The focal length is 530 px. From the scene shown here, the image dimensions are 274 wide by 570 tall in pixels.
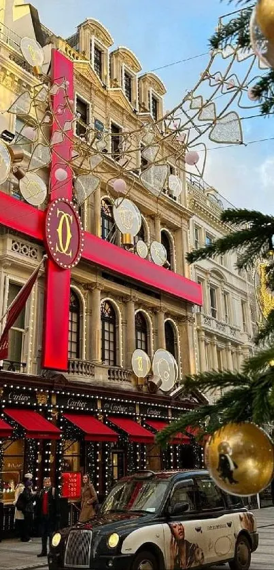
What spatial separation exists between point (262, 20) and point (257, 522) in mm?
19619

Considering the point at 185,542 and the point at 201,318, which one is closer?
the point at 185,542

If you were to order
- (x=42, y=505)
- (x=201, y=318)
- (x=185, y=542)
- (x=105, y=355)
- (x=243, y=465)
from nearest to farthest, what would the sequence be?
(x=243, y=465) < (x=185, y=542) < (x=42, y=505) < (x=105, y=355) < (x=201, y=318)

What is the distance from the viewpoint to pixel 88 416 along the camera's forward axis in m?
19.5

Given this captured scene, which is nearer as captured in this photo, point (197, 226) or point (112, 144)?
point (112, 144)

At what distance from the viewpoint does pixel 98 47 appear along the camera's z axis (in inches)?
1029

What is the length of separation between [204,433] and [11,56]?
20.8m

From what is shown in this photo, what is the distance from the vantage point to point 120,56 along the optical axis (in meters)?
27.4

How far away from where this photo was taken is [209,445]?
120 inches

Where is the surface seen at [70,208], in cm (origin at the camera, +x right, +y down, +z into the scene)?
(-259, -299, 2053)

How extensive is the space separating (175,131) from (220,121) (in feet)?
3.60

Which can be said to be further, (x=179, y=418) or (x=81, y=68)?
(x=81, y=68)

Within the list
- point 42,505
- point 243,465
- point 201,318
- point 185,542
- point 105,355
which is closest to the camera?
point 243,465

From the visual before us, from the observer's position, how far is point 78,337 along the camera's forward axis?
2130cm

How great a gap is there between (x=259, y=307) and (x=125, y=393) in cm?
1831

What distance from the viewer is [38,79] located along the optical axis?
69.4 feet

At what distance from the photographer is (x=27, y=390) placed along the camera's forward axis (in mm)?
17250

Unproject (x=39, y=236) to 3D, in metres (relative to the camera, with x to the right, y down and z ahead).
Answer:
(-3.50, -1.76, 19.00)

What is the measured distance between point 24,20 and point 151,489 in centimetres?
2044

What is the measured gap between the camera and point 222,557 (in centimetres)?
903

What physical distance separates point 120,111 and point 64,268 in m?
10.8

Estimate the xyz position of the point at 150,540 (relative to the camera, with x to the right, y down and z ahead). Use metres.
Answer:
(0.20, 3.70, 7.64)

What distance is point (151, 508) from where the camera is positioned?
8.46m
